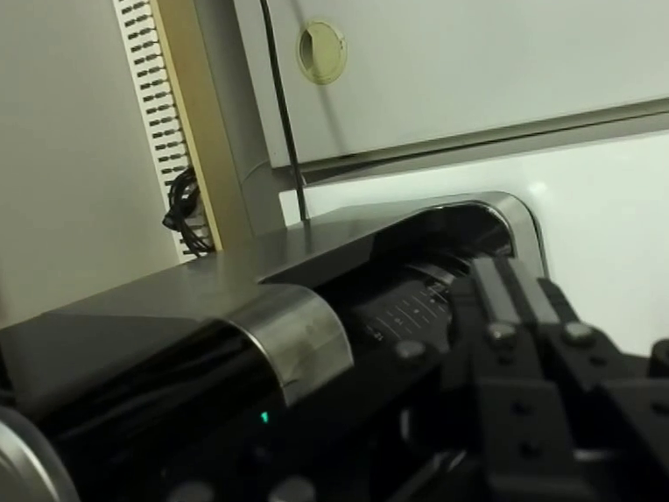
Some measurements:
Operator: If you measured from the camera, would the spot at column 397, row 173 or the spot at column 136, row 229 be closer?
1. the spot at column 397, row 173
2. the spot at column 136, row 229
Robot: 1.
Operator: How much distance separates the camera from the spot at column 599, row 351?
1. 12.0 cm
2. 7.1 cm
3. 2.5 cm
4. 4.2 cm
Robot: 1.
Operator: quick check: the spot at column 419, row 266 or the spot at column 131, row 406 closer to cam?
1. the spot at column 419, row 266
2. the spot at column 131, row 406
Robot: 2.
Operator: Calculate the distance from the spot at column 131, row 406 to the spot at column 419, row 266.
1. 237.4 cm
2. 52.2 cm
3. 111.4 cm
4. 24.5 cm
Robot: 4.
